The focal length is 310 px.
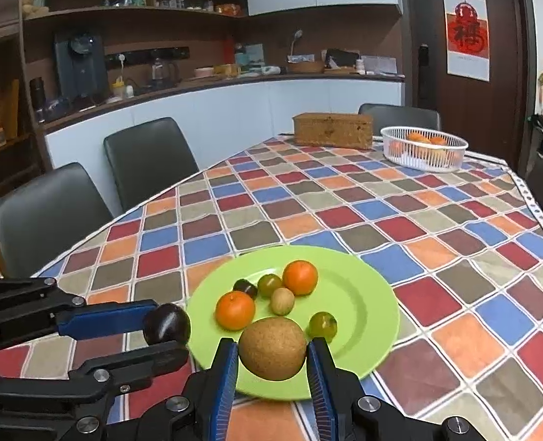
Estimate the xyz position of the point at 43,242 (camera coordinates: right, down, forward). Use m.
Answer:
(-0.673, 0.040, 0.719)

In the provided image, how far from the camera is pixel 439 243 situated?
16.36 inches

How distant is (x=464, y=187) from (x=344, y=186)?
0.301 meters

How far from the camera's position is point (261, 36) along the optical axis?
2132mm

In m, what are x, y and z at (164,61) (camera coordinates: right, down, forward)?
(-0.638, -0.993, 1.608)

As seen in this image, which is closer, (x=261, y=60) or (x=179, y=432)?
(x=179, y=432)

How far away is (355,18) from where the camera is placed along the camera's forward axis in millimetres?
1770

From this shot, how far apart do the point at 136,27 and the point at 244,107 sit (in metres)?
0.859

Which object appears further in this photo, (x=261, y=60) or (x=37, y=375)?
(x=261, y=60)

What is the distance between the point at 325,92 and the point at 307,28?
60.9 cm

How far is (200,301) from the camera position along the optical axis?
31.9 cm

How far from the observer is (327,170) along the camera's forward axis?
73.6cm

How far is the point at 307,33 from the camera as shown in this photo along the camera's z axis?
6.483 ft

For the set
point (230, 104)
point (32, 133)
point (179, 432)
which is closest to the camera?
point (179, 432)

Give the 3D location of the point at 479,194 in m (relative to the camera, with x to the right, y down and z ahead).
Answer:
(0.480, -0.079, 0.590)

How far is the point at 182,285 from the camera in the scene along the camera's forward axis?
377 millimetres

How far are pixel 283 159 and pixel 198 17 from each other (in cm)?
154.8

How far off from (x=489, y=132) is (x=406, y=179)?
6.051 ft

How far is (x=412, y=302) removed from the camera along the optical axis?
1.021 ft

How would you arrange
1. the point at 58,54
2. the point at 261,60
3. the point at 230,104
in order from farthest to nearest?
the point at 261,60 → the point at 230,104 → the point at 58,54

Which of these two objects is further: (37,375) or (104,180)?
(104,180)

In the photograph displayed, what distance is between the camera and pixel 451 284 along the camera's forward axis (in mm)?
332

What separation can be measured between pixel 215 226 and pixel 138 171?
28.81 inches
